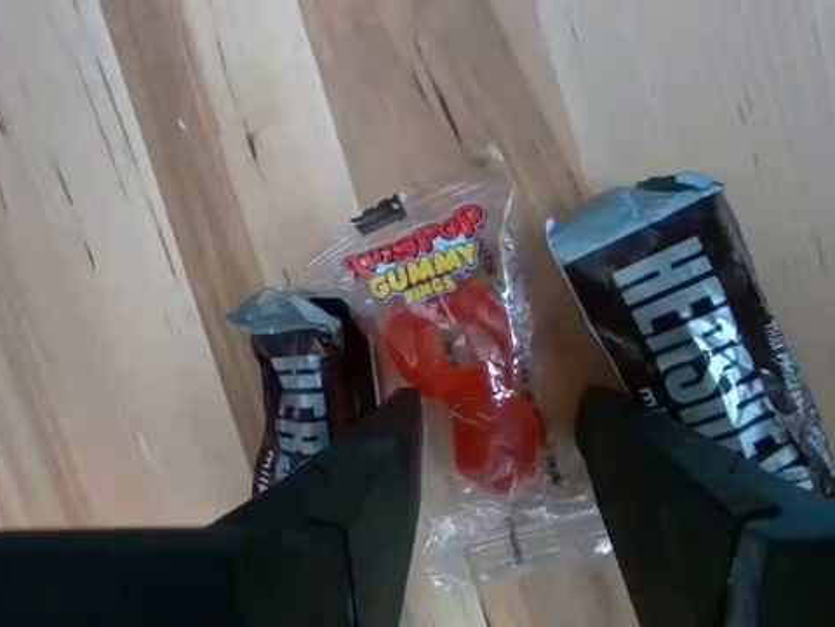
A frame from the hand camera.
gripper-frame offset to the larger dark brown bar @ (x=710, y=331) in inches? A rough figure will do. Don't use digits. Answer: right by one inch, up by one inch, back by one inch
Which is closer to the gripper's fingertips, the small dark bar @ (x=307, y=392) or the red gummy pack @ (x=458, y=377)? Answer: the red gummy pack
